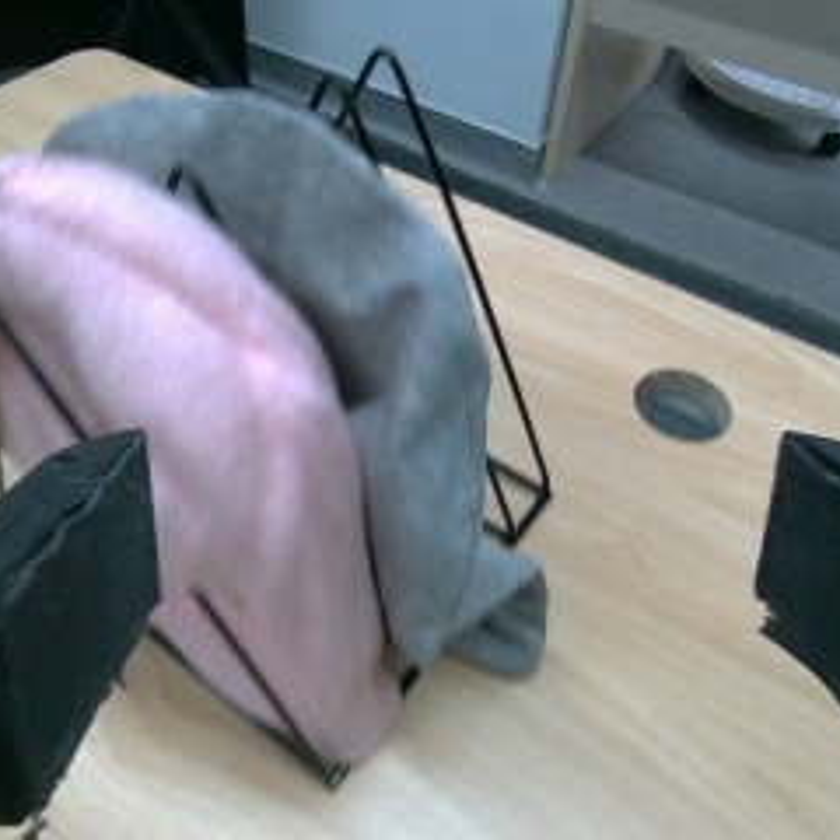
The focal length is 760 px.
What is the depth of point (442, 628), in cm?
23.5
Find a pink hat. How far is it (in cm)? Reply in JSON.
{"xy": [173, 348], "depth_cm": 17.3}
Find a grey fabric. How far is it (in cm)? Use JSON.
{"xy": [337, 236], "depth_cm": 19.7}
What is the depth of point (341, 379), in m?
0.210
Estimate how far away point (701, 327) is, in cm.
42.6
